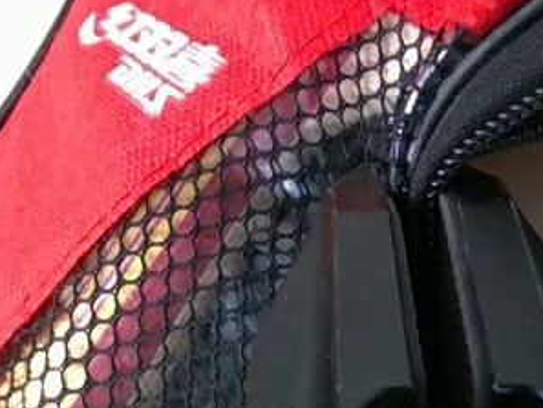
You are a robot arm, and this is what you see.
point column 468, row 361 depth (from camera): 6 centimeters
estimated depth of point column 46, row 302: 12 centimeters
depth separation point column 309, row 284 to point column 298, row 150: 3 centimeters
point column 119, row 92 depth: 12 centimeters
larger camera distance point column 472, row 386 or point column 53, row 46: Point column 53, row 46
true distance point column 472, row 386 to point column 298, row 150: 5 centimeters
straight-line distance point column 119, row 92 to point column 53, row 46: 3 centimeters
